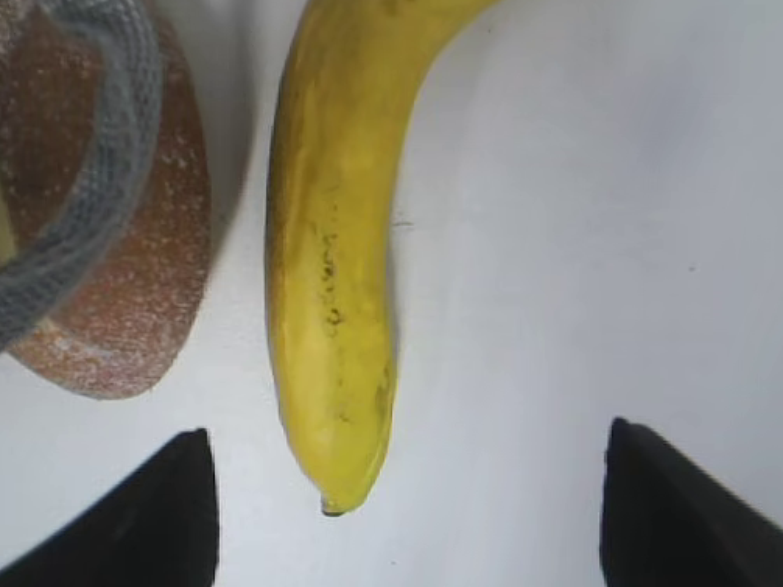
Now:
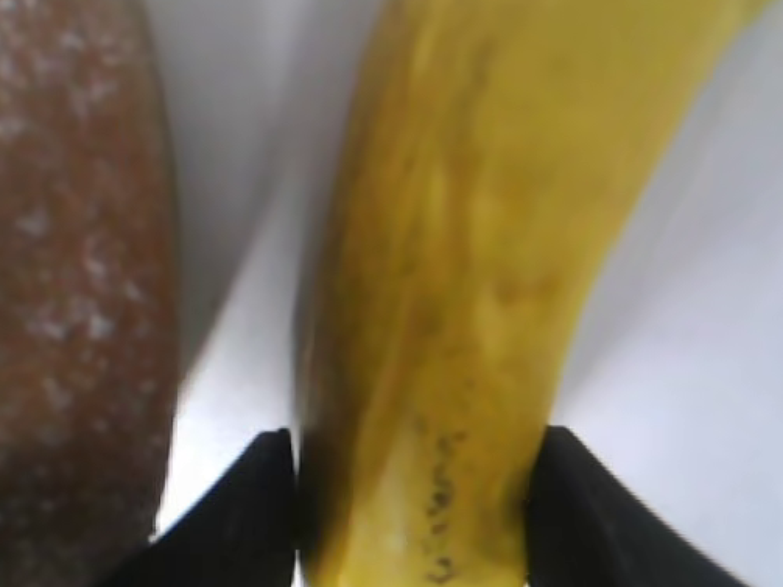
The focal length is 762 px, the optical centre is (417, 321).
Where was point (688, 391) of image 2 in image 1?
[482, 255]
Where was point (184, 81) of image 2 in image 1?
[201, 107]
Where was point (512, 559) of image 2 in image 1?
[374, 318]
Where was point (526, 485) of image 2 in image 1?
[378, 279]
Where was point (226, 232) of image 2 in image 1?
[225, 182]
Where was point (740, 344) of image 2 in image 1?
[504, 226]
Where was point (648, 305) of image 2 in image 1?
[450, 207]
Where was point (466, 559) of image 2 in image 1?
[347, 312]
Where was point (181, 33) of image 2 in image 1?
[199, 84]
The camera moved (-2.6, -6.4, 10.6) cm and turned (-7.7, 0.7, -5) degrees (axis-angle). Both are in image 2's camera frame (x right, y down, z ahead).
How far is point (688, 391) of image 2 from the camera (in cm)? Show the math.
In image 1: (482, 255)
Lens distortion: small
With the camera's turn undone = (482, 255) rotated by (7.7, -0.7, 5) degrees = (484, 156)
Shift in y = 156 - 391 = -235 px
Pixels from centre = 156 - 321 = -165 px
Depth = (focal length · move down - pixels from centre · move ahead) / shift = (762 · (-6.4) - (-165) · 10.6) / (-235) = (-4876.8 - (-1749)) / (-235) = -3127.8 / (-235) = 13.3 cm
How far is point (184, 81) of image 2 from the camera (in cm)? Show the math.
In image 1: (201, 107)
Lens distortion: small
With the camera's turn undone = (201, 107) rotated by (7.7, -0.7, 5) degrees = (205, -29)
Shift in y = -29 - 81 = -110 px
Pixels from centre = -29 - 321 = -350 px
Depth = (focal length · move down - pixels from centre · move ahead) / shift = (762 · (-6.4) - (-350) · 10.6) / (-110) = (-4876.8 - (-3710)) / (-110) = -1166.8 / (-110) = 10.6 cm
